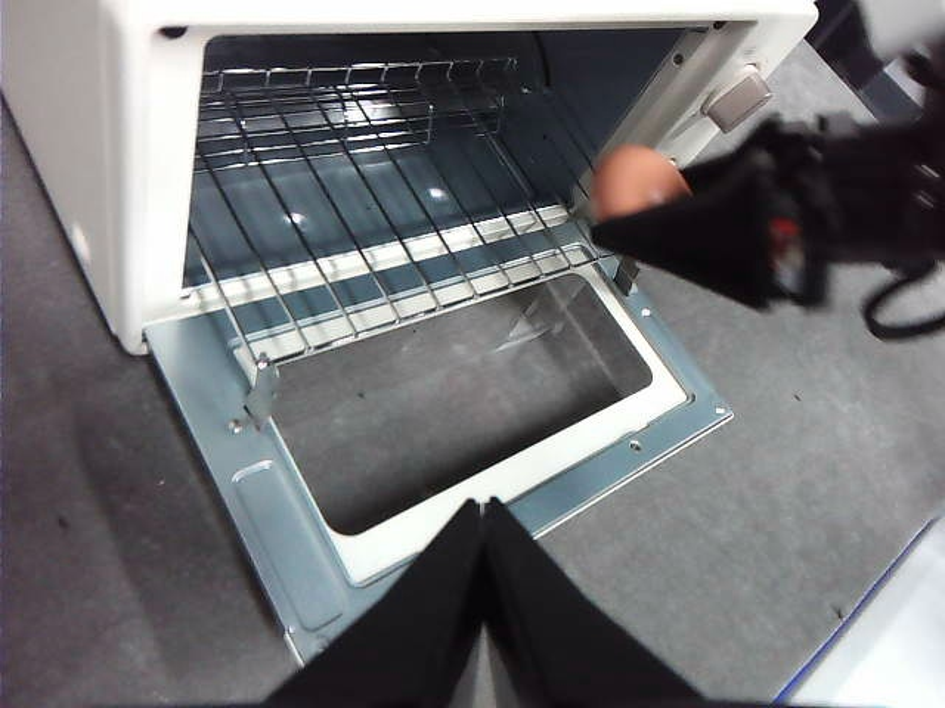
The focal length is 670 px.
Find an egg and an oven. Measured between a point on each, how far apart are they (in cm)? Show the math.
Egg: pixel (635, 180), depth ≈ 32.6 cm
Oven: pixel (322, 210), depth ≈ 41.3 cm
Gap in the image plane ≈ 17.3 cm
Depth gap = 41.3 − 32.6 = 8.7 cm
Straight-line distance = √(gap in the image plane² + depth gap²) = √(17.3² + 8.7²) = 19.4 cm
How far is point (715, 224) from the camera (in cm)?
29.1
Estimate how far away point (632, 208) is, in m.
0.320
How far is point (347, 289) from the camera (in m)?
0.357
